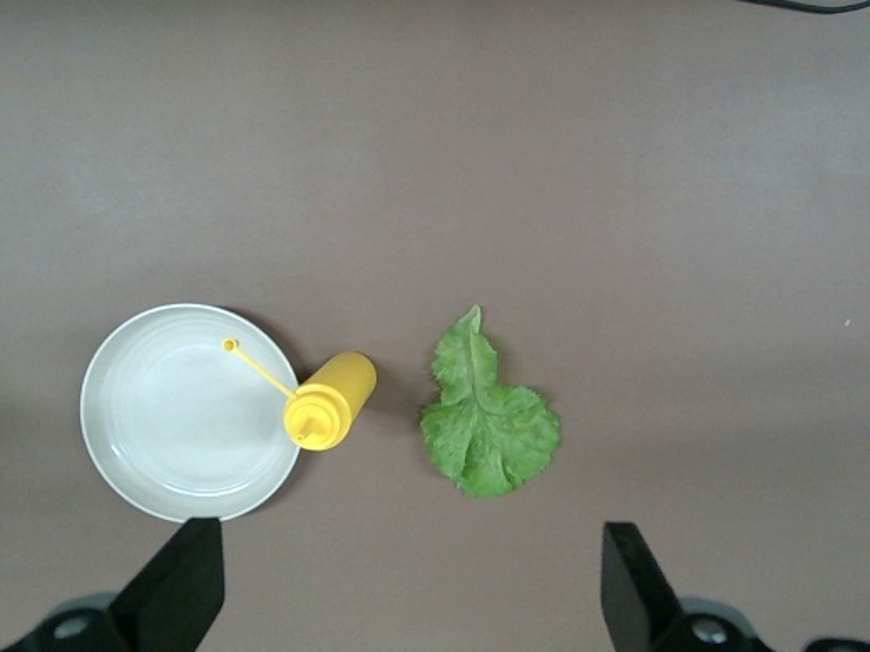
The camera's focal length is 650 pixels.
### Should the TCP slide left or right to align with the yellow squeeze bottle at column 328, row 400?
left

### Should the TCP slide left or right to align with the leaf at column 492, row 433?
right

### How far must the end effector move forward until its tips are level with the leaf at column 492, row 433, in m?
0.404 m

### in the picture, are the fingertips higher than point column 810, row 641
yes

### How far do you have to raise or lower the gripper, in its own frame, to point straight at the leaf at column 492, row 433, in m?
down 0.105 m

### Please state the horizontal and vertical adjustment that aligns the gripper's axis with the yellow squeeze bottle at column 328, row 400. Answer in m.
left 0.077 m / down 0.040 m

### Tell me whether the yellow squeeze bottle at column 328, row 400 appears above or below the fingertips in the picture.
above

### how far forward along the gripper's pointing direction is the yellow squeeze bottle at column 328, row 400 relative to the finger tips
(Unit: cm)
27.6 cm

